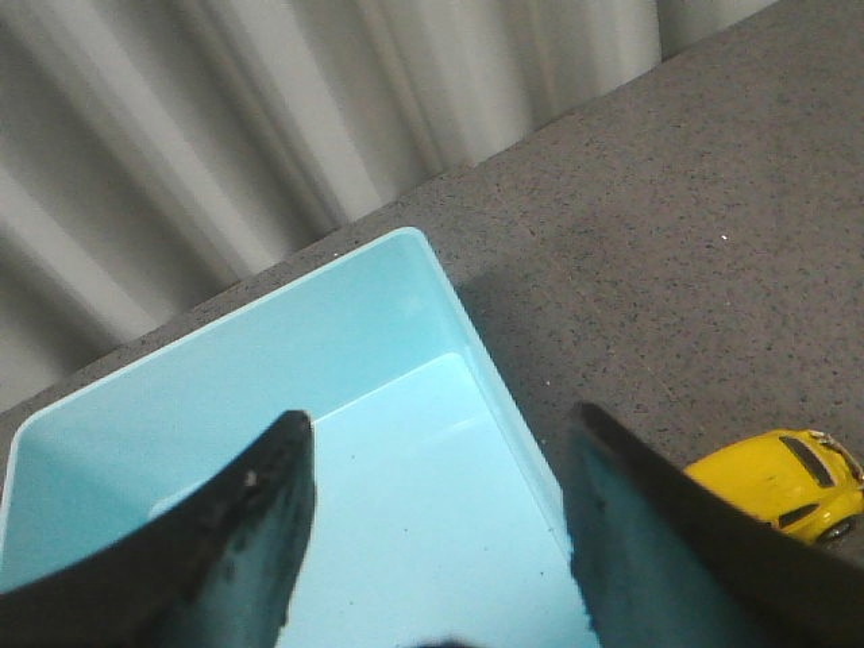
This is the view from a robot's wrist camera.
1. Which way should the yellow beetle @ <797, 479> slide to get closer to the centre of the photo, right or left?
left
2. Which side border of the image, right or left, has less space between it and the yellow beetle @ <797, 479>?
right
